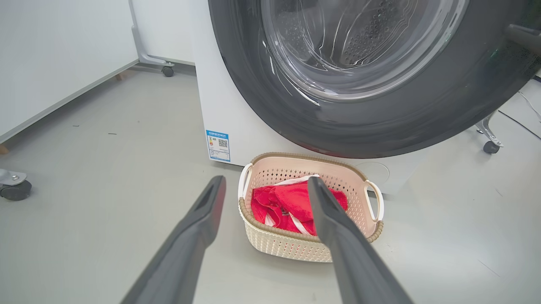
Relative to the camera, is the point at (132,119) farther off than the point at (91,224)?
Answer:
Yes.
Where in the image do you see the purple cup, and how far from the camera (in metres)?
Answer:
No purple cup visible.
Find the depth of the clothes. In metres, please.
Answer:
0.458 m.
Tell me the distance from the camera to the point at (340,77). In metres, please.
Answer:
0.412 m.
